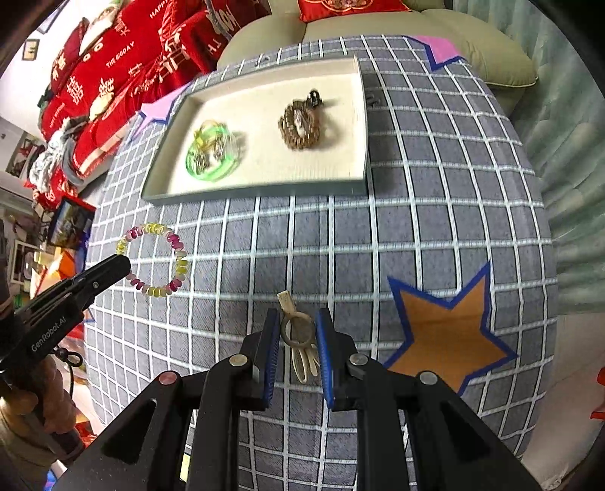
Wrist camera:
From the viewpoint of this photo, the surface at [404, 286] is 18.4cm away.
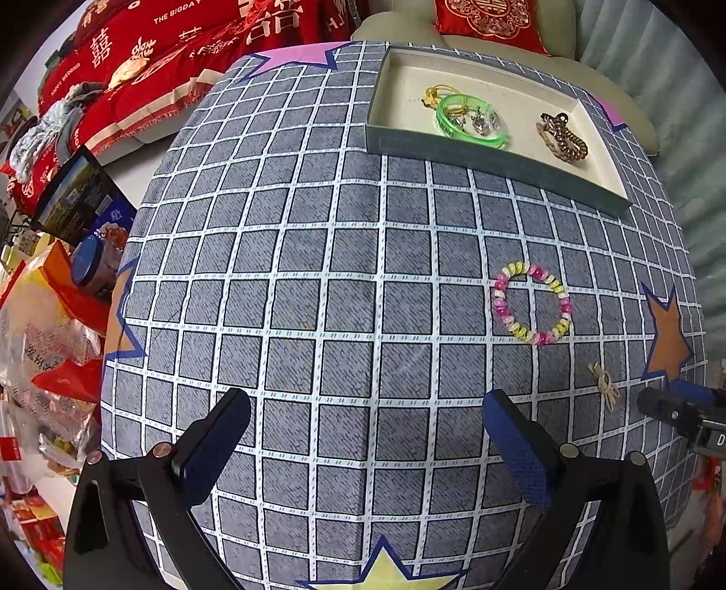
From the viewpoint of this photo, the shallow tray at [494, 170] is 21.3cm away.
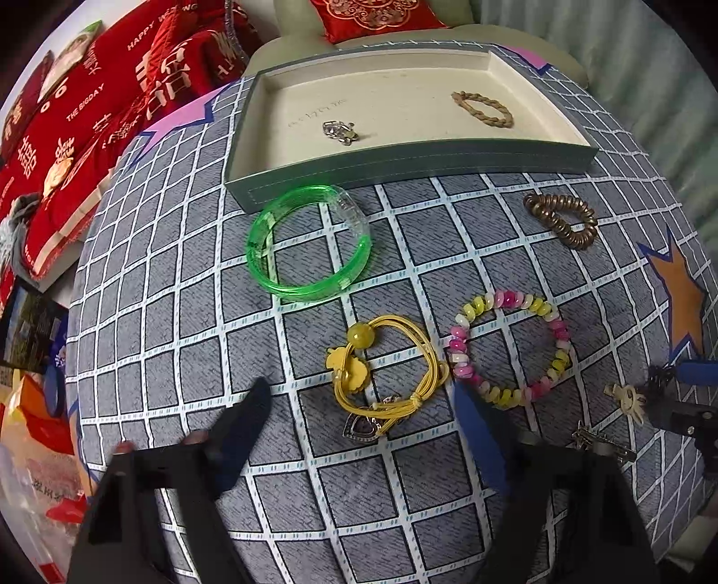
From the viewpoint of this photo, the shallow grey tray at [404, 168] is 16.2cm away.
